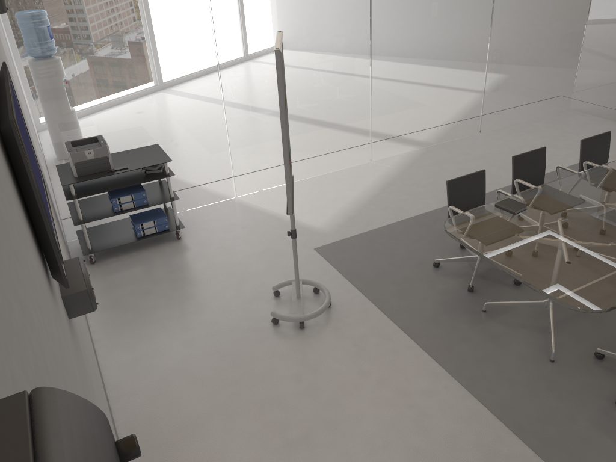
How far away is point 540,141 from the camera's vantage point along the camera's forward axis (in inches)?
286

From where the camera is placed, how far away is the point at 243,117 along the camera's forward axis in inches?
231

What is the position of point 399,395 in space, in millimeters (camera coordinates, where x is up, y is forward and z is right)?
(-1073, 3480, 599)

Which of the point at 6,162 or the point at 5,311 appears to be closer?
the point at 5,311

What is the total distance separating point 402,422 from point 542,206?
79.1 inches

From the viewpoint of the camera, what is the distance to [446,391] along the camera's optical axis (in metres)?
3.48

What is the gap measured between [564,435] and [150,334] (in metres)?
2.95

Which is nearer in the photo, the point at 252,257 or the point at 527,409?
the point at 527,409

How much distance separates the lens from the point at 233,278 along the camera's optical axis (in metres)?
4.77

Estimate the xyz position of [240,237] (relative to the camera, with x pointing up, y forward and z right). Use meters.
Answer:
(-0.07, 5.40, -0.69)

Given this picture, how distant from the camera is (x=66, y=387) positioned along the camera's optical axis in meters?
1.33

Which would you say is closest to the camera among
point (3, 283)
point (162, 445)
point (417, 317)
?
point (3, 283)

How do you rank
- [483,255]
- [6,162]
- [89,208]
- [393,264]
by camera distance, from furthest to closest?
[89,208], [393,264], [483,255], [6,162]

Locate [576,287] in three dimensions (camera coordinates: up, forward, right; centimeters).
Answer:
(-34, 320, 161)

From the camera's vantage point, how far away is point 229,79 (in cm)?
561

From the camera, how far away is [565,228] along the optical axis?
12.5 ft

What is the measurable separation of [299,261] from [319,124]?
2.10 m

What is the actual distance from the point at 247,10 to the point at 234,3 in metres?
0.16

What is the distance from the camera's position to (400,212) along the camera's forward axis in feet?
18.7

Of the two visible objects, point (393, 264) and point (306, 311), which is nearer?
point (306, 311)

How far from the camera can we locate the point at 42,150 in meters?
5.05

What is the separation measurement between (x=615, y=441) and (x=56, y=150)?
199 inches

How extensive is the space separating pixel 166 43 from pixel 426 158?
3.53 metres
